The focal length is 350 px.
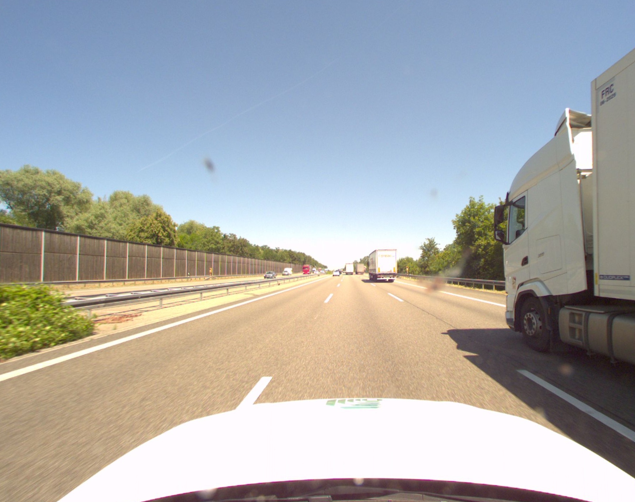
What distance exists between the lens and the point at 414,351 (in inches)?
241

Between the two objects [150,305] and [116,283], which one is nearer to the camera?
[150,305]

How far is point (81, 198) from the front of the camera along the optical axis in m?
70.3

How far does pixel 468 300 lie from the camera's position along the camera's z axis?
15.9m

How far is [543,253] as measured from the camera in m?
5.67

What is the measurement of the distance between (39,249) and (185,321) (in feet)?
101

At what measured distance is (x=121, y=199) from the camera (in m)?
77.3

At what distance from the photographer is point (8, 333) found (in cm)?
718

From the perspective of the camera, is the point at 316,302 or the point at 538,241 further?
the point at 316,302

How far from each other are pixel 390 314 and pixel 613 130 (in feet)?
27.4

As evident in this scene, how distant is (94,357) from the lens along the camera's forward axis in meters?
6.69

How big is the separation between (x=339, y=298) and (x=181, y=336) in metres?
11.0

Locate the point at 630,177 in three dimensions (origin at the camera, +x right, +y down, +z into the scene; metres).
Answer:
(3.93, -0.91, 4.05)

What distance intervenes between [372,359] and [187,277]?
56.0 meters

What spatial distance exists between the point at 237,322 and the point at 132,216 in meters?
63.2

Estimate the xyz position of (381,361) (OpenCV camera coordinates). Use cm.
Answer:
(108, 181, 560)

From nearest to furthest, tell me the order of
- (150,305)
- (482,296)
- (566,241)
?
(566,241), (150,305), (482,296)

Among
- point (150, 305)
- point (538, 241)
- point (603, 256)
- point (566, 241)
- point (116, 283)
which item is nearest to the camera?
point (603, 256)

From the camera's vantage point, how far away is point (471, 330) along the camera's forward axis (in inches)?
314

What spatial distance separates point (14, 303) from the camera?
324 inches

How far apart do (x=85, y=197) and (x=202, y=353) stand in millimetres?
77143

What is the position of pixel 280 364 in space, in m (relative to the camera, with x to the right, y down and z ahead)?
(-0.58, 1.84, 5.70)

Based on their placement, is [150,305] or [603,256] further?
[150,305]
